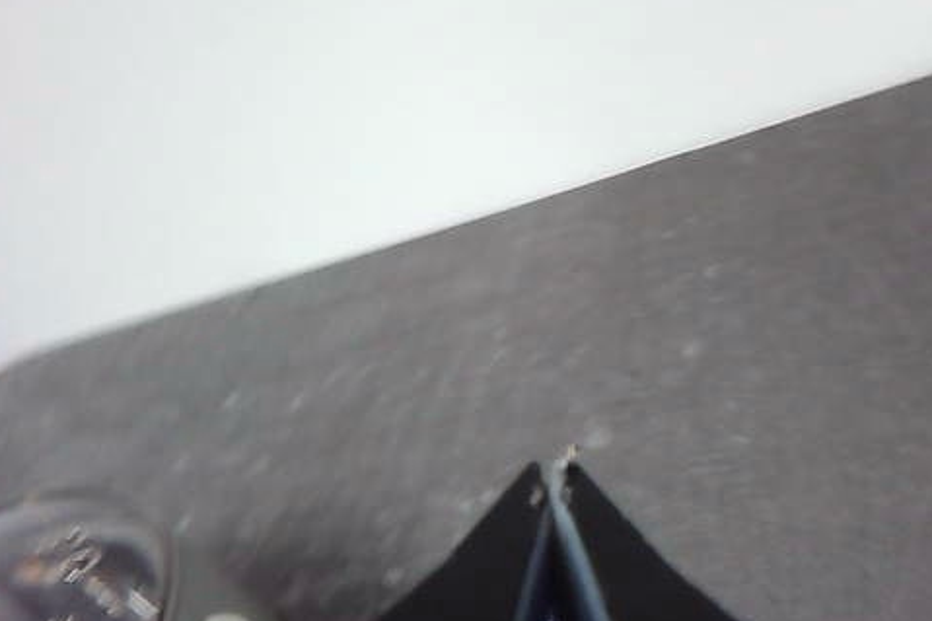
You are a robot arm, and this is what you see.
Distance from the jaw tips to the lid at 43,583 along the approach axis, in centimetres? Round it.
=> About 25 cm along the axis.
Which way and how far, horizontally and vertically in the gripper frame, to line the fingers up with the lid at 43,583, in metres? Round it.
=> Go 0.25 m left and 0.21 m down.
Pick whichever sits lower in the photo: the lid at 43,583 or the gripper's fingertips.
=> In the photo, the lid at 43,583 appears lower than the gripper's fingertips.
